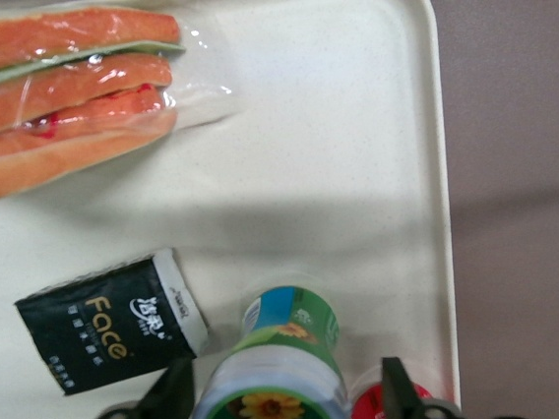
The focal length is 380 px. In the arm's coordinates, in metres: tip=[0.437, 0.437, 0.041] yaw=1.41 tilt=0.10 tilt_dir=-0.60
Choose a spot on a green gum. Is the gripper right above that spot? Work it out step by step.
Green gum: pixel (281, 394)
Spot straight below the gripper: (290, 366)
Gap right in the picture ≈ 0.002 m
Gap up in the picture ≈ 0.009 m (as if seen from straight overhead; perspective puts the point's pixel below the landing spot)
Picture right, in the arm's axes = (cos(yaw), sin(yaw)) = (cos(1.41), sin(1.41)) = (0.160, 0.987)
Picture up, in the arm's axes = (-sin(yaw), cos(yaw)) = (-0.987, 0.160)
Move = gap right * picture right + gap up * picture up = 0.002 * (0.160, 0.987) + 0.009 * (-0.987, 0.160) = (-0.009, 0.003) m
Goal = tip + move = (0.437, 0.437) + (-0.009, 0.003) = (0.428, 0.440) m
Length of the move = sqrt((-0.009)^2 + 0.003^2) = 0.009 m
Lined up (within 0.02 m)? 0.009 < 0.02, so yes
